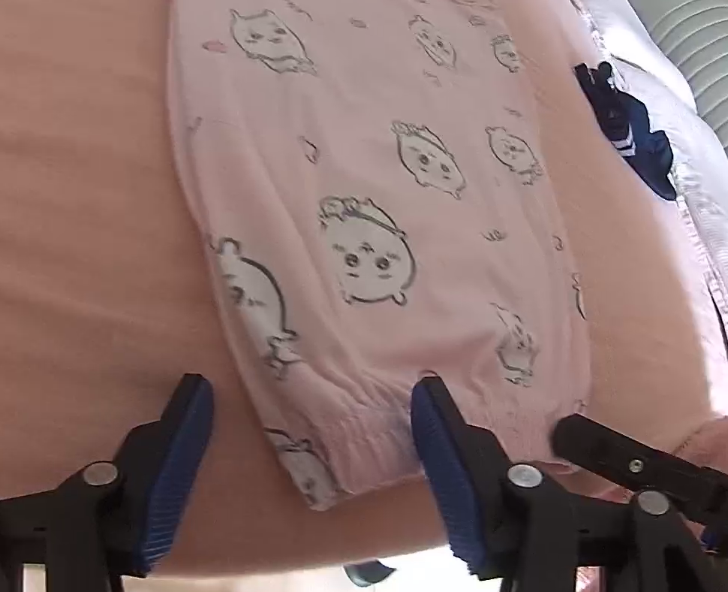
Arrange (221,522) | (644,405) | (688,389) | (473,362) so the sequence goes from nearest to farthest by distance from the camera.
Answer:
1. (221,522)
2. (473,362)
3. (644,405)
4. (688,389)

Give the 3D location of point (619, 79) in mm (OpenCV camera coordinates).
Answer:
(415, -327, 595)

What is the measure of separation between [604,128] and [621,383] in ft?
0.95

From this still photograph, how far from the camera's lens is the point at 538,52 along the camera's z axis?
39.0cm

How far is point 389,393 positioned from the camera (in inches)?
5.45

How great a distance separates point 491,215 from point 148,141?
6.11 inches

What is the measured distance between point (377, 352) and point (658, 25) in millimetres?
1213

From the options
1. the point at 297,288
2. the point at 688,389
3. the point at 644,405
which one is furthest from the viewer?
the point at 688,389

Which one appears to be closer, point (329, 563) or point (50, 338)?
point (50, 338)

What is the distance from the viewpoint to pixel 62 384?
0.10 meters

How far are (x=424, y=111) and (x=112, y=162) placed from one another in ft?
0.49

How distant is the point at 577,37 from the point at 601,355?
1.740 feet

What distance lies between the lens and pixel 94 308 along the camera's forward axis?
0.353ft

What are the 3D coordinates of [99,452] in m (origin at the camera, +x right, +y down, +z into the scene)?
(-0.065, 0.041, 0.098)

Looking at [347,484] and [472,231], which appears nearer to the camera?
[347,484]

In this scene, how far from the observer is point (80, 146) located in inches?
4.58

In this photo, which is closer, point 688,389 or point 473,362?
point 473,362

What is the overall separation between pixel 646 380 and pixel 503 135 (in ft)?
0.65

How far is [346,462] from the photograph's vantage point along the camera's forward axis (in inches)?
4.99

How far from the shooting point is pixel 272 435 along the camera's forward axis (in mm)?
122

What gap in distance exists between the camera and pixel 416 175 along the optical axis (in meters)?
0.19

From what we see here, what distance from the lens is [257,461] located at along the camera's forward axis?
0.12 metres

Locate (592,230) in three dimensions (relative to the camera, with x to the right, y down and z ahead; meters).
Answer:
(0.164, -0.044, 0.300)
